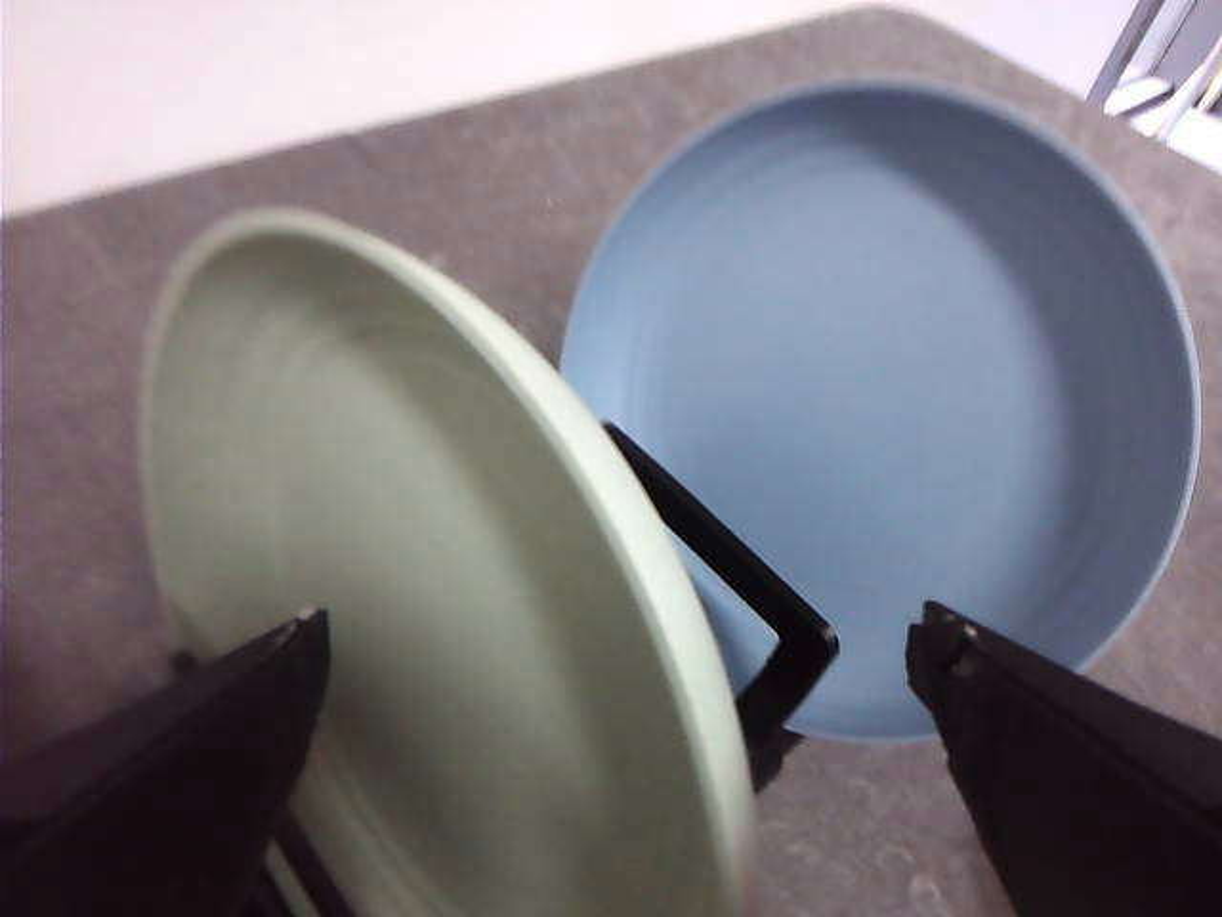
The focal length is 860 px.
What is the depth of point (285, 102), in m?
0.500
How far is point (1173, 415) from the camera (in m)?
0.215
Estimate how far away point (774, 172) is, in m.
0.291
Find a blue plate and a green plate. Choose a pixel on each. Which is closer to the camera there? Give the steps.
Blue plate: at (900, 383), depth ≈ 27.6 cm
Green plate: at (382, 572), depth ≈ 21.4 cm
Compare the depths: 21.4 < 27.6
Answer: green plate
